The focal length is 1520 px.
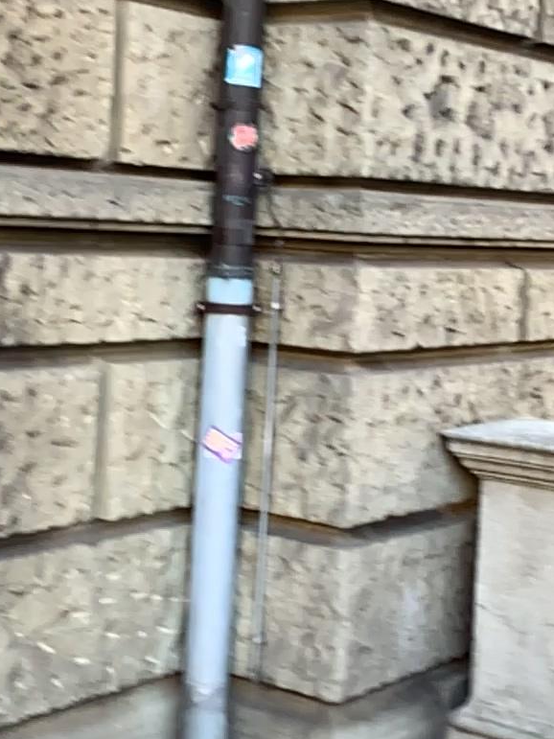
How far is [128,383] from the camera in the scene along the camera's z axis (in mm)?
4404

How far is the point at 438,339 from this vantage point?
4.76 meters

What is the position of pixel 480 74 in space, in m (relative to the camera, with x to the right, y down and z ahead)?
(0.65, -0.94, 4.76)

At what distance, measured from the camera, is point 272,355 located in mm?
4472

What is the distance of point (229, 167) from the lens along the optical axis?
449 cm

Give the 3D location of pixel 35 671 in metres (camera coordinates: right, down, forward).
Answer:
(-0.66, 0.82, 4.23)

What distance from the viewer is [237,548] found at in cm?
463

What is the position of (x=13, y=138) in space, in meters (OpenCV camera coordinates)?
(-0.69, -0.60, 3.99)

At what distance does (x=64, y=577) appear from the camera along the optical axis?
168 inches

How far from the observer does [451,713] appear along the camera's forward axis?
4912mm

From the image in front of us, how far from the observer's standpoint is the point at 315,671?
450 centimetres

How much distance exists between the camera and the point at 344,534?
4468 millimetres
